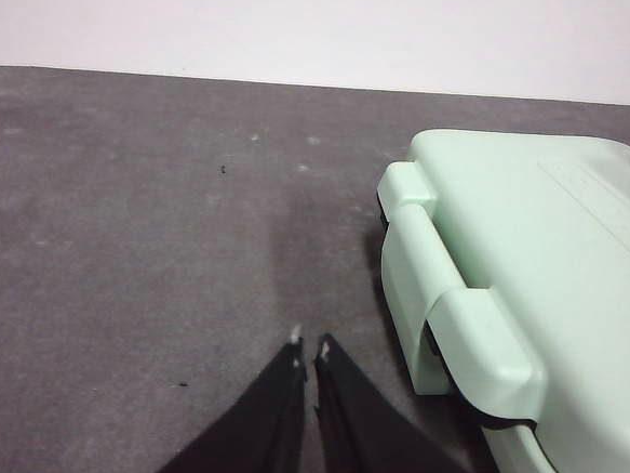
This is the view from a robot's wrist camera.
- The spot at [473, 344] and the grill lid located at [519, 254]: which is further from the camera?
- the grill lid located at [519, 254]
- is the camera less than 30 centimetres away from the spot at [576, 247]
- yep
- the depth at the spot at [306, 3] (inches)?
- approx. 25.0 inches
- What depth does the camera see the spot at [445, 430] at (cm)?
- approx. 24.0 centimetres
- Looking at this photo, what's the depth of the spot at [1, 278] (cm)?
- approx. 29.9 centimetres
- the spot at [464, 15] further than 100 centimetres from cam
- nope
